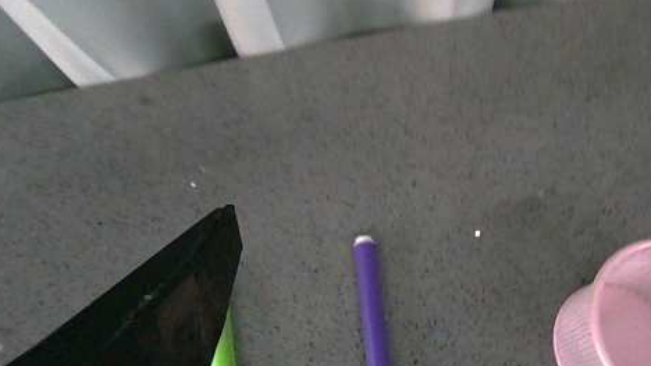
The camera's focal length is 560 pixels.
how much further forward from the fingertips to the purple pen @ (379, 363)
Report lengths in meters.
roughly 0.146m
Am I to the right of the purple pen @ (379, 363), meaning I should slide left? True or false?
true
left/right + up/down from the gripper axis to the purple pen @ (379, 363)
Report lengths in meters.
left 0.025m; down 0.241m
